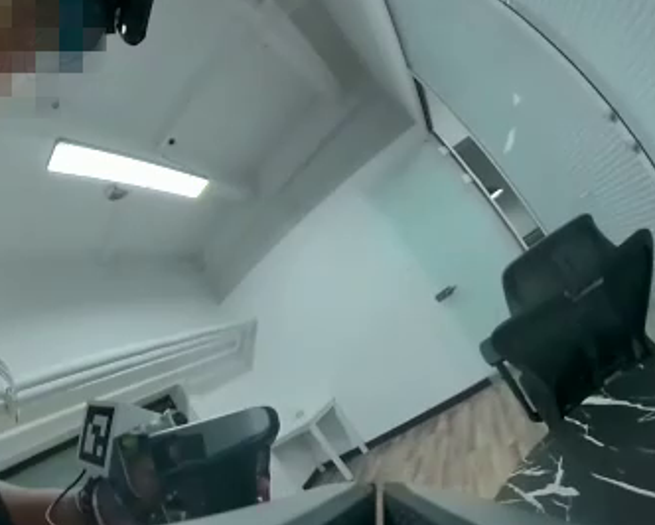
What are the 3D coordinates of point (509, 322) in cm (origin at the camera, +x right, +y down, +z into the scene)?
(44.1, 13.1, 62.5)

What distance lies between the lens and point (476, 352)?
95.50 inches

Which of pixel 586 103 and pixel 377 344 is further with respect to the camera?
pixel 377 344

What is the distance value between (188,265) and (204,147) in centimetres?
164.5

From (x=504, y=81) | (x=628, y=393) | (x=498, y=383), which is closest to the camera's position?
(x=628, y=393)

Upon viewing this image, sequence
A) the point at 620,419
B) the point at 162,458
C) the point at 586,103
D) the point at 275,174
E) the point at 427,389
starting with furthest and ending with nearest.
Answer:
the point at 275,174, the point at 427,389, the point at 586,103, the point at 620,419, the point at 162,458

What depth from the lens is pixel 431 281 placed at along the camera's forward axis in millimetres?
2674

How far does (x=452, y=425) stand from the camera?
2130 mm

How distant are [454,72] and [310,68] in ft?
6.131

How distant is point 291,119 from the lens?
3389 millimetres

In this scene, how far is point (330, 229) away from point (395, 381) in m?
1.717

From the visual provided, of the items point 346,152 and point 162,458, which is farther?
point 346,152

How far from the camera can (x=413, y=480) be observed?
169.0 centimetres

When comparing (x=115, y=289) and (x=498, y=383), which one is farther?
(x=115, y=289)

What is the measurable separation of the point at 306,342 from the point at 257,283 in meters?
0.945

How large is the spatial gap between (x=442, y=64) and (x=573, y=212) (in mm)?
967

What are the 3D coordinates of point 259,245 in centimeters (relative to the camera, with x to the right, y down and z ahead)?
(-80.4, -20.9, 359.6)

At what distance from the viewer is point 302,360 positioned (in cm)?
322.9

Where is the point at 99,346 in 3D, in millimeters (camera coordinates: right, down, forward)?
(-2090, 641, 2352)

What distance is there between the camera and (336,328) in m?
3.071

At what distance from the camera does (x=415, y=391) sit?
2651 millimetres

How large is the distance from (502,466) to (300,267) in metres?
2.669

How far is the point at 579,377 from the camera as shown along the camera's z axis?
681 mm
